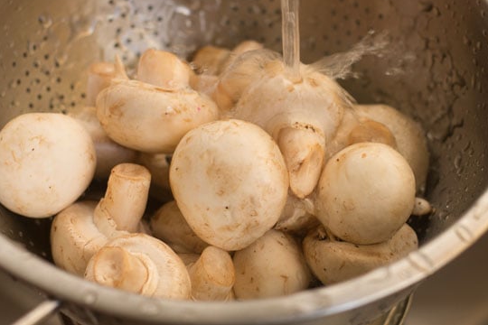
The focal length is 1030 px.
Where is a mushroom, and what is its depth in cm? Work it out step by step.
Position in the image: (296, 118)
Opposite edges: (280, 70), (314, 188)
Apparent size = sqrt((314 - 280)^2 + (188 - 70)^2) = 123 px
Physical size: about 5.0 cm
Distance = focal length * physical size / apparent size = 1030 * 5.0 / 123 = 41.9 cm
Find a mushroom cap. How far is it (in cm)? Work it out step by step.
Position in the image: (229, 182)
Opposite edges: (216, 121), (242, 247)
Apparent size = sqrt((242 - 216)^2 + (247 - 121)^2) = 129 px
Physical size: about 4.8 cm
Distance = focal length * physical size / apparent size = 1030 * 4.8 / 129 = 38.3 cm
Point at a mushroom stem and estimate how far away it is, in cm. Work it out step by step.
Position in the image: (302, 156)
Opposite edges: (299, 124), (305, 196)
Apparent size = sqrt((305 - 299)^2 + (196 - 124)^2) = 72 px
Physical size: about 2.8 cm
Distance = focal length * physical size / apparent size = 1030 * 2.8 / 72 = 40.1 cm
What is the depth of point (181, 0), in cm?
50.0
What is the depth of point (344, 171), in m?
0.39
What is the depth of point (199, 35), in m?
0.51
